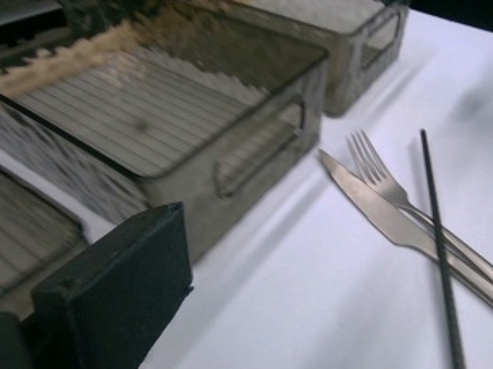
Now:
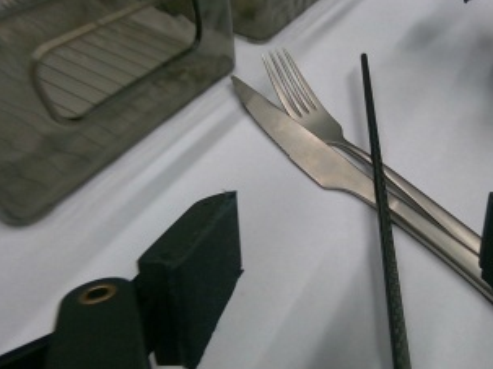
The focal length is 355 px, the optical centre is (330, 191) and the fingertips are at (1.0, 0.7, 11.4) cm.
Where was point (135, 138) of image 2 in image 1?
[253, 202]
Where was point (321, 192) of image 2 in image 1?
[393, 248]
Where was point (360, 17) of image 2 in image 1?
[416, 90]
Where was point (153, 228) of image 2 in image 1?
[274, 273]
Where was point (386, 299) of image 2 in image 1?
[448, 338]
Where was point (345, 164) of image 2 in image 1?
[412, 226]
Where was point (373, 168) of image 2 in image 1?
[434, 229]
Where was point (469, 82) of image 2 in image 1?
out of view
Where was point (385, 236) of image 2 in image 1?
[446, 286]
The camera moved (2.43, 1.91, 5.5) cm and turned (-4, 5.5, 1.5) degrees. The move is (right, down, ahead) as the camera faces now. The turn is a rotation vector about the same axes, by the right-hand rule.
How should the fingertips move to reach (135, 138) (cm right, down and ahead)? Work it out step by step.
Same point in image 1: (253, 202)
Lens distortion: small
With the camera's turn undone = (253, 202) rotated by (4, -5.5, -1.5) degrees = (216, 180)
Parallax in x = 216 - 135 = 81 px
Pixels from centre = 216 - 330 = -114 px
Depth = (focal length · move right - pixels from centre · move ahead) / parallax = (355 · 2.43 - (-114) · 5.5) / 81 = (862.65 - (-627)) / 81 = 1489.65 / 81 = 18.4 cm
Right of the camera = (x - centre x) · depth / focal length = (135 - 330) · 18.4 / 355 = -10.1 cm
Down from the camera = (y - centre y) · depth / focal length = (138 - 191) · 18.4 / 355 = -2.7 cm
From the fingertips = (right, down, depth) - fingertips = (-10.1, -2.7, 18.4) - (1.0, 0.7, 11.4) = (-11.1, -3.4, 7.0) cm
If I closed now, would that point be between the fingertips? no
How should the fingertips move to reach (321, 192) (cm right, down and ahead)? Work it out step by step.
Same point in image 1: (393, 248)
Lens distortion: small
With the camera's turn undone = (393, 248) rotated by (4, -5.5, -1.5) degrees = (359, 221)
Parallax in x = 359 - 321 = 38 px
Pixels from centre = 359 - 330 = 29 px
Depth = (focal length · move right - pixels from centre · move ahead) / parallax = (355 · 2.43 - 29 · 5.5) / 38 = (862.65 - 159.5) / 38 = 703.15 / 38 = 18.5 cm
Right of the camera = (x - centre x) · depth / focal length = (321 - 330) · 18.5 / 355 = -0.5 cm
Down from the camera = (y - centre y) · depth / focal length = (192 - 191) · 18.5 / 355 = 0.1 cm
From the fingertips = (right, down, depth) - fingertips = (-0.5, 0.1, 18.5) - (1.0, 0.7, 11.4) = (-1.5, -0.6, 7.1) cm
If I closed now, would that point be between the fingertips? no
